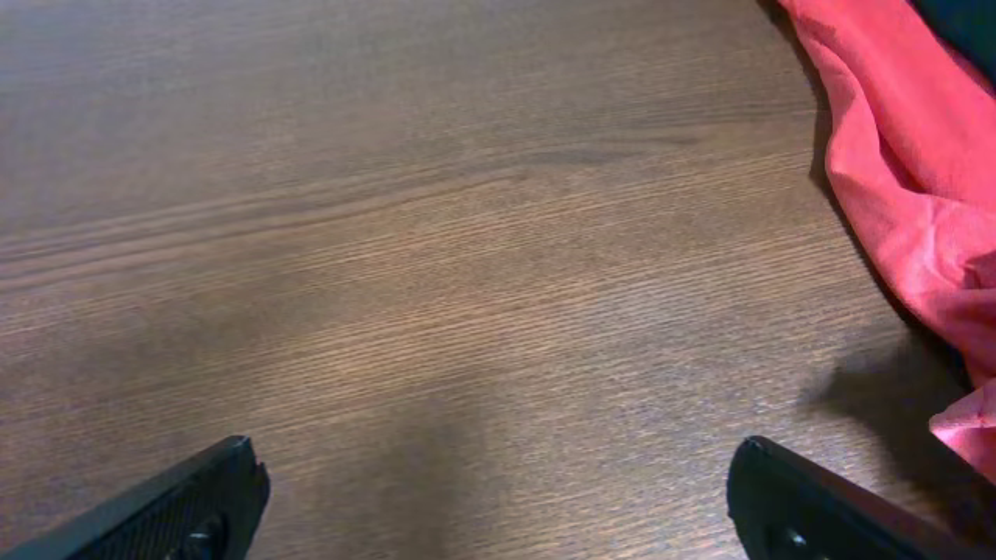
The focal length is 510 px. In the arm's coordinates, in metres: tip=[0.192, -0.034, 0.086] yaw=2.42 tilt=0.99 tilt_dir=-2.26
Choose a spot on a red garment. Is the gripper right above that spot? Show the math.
Red garment: at (901, 140)
Spot straight below the gripper: (504, 526)
Gap right in the image ≈ 0.197 m
Gap up in the image ≈ 0.171 m
Image right, in the arm's axes = (cos(yaw), sin(yaw)) = (cos(2.42), sin(2.42)) = (-0.751, 0.661)
Image up, in the arm's axes = (-sin(yaw), cos(yaw)) = (-0.661, -0.751)
Move = gap right * image right + gap up * image up = 0.197 * (-0.751, 0.661) + 0.171 * (-0.661, -0.751) = (-0.261, 0.002) m
Target = tip + move = (0.192, -0.034) + (-0.261, 0.002) = (-0.069, -0.032) m
Distance to move = sqrt((-0.261)^2 + 0.002^2) = 0.261 m
Lined up (within 0.02 m)? 0.261 >= 0.02, so no
